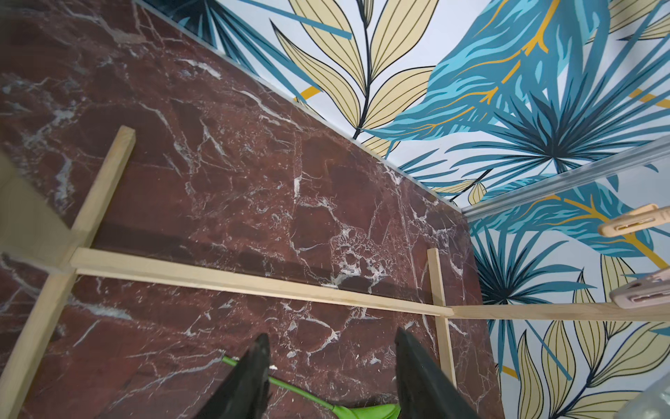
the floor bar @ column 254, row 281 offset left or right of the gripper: Left 9 centimeters.
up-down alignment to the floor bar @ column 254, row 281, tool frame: Down 10 centimeters.
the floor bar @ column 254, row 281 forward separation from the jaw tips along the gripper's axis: 14 centimeters.
